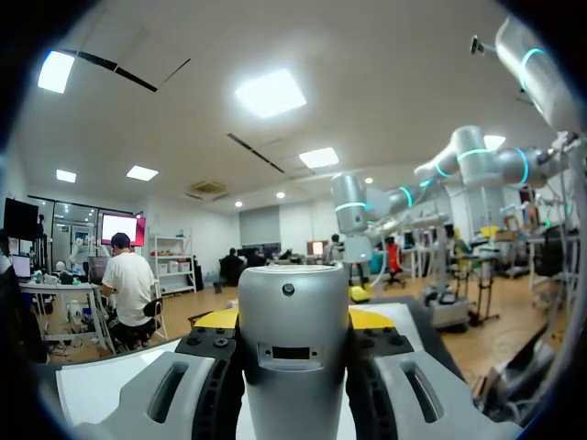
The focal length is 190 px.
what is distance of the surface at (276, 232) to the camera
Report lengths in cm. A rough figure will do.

Around 555 cm.

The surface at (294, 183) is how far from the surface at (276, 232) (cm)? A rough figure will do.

They're about 166 cm apart.

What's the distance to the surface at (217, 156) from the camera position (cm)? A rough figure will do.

Roughly 294 cm from the viewpoint.

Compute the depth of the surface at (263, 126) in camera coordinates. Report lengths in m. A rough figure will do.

2.33 m, roughly.

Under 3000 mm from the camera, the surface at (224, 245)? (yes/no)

No.

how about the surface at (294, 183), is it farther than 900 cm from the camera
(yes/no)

No.

